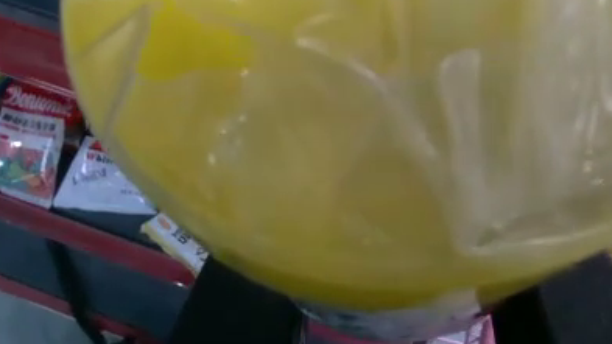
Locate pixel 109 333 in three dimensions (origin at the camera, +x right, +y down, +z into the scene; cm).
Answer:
(-38.3, 31.7, 106.5)

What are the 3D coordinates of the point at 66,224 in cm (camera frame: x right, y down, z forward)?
(-31.4, 6.8, 70.6)

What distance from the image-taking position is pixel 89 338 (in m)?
1.084

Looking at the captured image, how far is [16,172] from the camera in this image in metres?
0.714

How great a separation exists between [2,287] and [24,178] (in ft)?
1.690

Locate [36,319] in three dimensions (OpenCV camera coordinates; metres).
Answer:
(-0.539, 0.295, 1.098)

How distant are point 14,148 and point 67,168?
7.4 cm

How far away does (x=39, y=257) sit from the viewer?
1.094 m

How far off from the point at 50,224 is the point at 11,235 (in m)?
0.490

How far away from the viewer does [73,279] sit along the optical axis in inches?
42.22

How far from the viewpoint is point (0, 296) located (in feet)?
3.658

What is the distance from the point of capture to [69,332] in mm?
1089

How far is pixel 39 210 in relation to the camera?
27.96 inches

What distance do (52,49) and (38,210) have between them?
1.515 feet

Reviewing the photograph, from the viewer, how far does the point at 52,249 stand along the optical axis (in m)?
1.092

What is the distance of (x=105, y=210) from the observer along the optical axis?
2.293 ft
